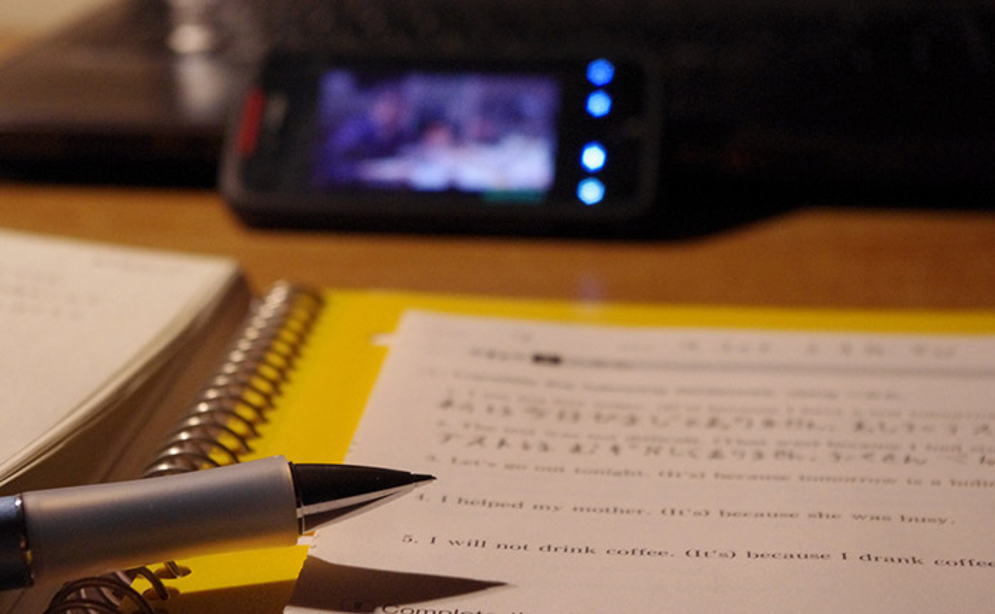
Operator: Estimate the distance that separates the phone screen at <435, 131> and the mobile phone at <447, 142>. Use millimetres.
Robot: 4
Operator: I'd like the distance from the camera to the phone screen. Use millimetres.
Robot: 353
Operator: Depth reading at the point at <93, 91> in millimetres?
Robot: 375
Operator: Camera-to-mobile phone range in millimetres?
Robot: 351
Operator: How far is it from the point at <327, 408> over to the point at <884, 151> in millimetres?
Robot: 152
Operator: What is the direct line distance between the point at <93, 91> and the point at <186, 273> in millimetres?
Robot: 93
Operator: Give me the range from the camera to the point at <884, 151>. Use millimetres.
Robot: 346
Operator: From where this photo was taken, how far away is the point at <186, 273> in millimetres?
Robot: 306
